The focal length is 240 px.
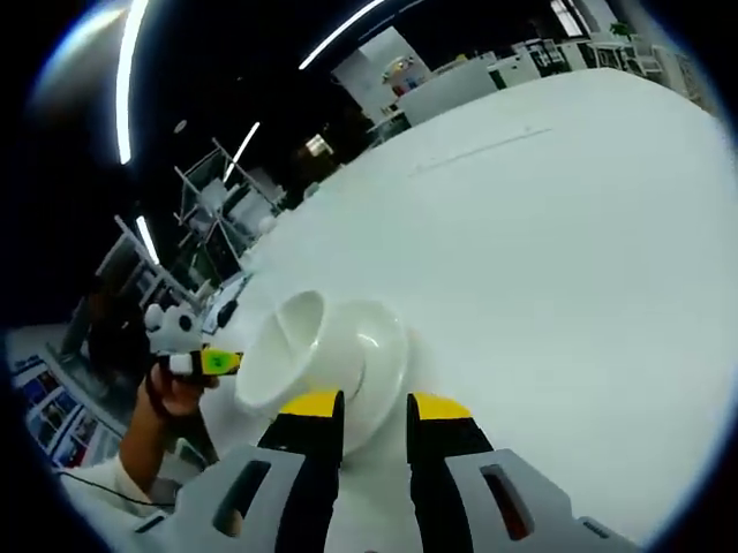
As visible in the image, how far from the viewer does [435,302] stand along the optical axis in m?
0.20

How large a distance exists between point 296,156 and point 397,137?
4980 mm

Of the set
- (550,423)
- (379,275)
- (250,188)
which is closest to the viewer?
(550,423)

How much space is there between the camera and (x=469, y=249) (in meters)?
0.21

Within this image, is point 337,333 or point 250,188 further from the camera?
point 250,188

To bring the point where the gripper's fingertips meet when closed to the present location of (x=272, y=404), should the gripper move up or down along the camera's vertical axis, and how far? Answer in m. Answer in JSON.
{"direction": "down", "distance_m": 0.019}

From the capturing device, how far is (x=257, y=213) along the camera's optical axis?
8.242 ft

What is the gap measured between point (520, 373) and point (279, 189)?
5922mm

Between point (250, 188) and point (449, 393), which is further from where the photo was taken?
point (250, 188)

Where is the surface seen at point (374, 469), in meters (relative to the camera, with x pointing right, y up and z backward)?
(0.000, -0.127, -0.125)

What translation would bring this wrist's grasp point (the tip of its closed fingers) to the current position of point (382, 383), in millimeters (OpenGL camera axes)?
(-6, -16, -29)

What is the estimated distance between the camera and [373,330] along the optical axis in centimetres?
20.1

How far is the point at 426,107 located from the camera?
2.938 ft

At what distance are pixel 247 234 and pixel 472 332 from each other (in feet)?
9.19

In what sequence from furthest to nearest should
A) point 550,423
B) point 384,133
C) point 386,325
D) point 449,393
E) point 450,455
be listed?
point 384,133
point 386,325
point 449,393
point 550,423
point 450,455

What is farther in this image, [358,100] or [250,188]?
[358,100]

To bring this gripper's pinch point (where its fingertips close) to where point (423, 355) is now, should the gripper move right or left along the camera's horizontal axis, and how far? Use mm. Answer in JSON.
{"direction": "right", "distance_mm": 25}

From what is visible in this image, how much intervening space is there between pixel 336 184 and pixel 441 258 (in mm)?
809

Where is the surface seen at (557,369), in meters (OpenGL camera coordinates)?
(0.102, -0.051, -0.101)

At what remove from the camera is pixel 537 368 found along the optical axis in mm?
110

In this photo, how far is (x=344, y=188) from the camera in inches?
30.01

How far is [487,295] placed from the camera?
16.9 cm

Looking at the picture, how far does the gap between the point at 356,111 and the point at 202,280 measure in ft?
18.64

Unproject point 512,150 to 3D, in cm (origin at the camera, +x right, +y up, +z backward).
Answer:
(20.3, 18.8, -28.0)

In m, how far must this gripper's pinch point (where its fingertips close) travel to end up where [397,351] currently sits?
0.04

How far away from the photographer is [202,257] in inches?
189.93

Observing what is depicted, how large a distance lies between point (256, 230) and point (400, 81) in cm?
314.0
